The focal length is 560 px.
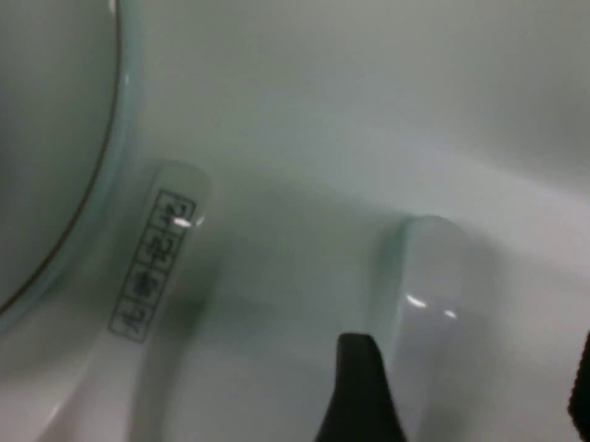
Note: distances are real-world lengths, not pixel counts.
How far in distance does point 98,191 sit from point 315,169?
0.061m

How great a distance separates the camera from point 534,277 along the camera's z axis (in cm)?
16.7

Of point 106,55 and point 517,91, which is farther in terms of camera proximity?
point 517,91

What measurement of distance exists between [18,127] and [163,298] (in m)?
0.059

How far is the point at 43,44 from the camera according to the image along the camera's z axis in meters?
0.145

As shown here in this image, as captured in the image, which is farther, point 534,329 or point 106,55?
point 534,329

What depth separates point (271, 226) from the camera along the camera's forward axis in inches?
6.34

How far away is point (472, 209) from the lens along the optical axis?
6.52 inches

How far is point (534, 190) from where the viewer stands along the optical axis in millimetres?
167

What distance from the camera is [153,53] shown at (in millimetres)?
158

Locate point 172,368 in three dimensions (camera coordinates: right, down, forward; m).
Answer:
(-0.035, 0.043, 0.159)

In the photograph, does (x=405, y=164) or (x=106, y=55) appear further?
(x=405, y=164)

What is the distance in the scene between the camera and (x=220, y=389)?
160 millimetres

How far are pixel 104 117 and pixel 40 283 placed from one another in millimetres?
49

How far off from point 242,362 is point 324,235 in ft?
0.144

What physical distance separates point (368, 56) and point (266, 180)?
0.047m

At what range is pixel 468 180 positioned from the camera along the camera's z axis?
0.543 ft

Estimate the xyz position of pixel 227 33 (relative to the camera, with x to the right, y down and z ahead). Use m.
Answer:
(-0.019, -0.054, 0.160)

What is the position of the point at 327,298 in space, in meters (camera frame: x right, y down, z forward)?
(0.010, 0.023, 0.162)

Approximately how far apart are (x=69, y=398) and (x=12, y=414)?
17mm

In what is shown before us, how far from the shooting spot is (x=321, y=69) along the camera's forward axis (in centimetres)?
16.2
